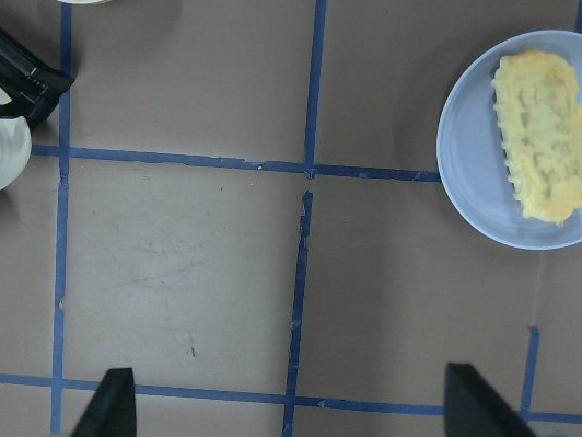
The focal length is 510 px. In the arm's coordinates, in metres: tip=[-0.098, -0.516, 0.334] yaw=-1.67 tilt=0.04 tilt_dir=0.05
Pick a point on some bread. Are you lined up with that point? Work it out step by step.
Bread: pixel (540, 114)
Spot straight below the gripper: (263, 229)
Error right in the image: about 0.240 m
Error up in the image: about 0.102 m
Image right, in the arm's axes = (cos(yaw), sin(yaw)) = (cos(-1.67), sin(-1.67)) = (-0.099, -0.995)
Image up, in the arm's axes = (-sin(yaw), cos(yaw)) = (0.995, -0.099)
Move = error right * image right + error up * image up = 0.240 * (-0.099, -0.995) + 0.102 * (0.995, -0.099) = (0.078, -0.249) m
New position = tip + move = (-0.098, -0.516) + (0.078, -0.249) = (-0.020, -0.765) m
Distance to move = sqrt(0.078^2 + (-0.249)^2) = 0.261 m
Lined up (within 0.02 m)? 0.261 >= 0.02, so no
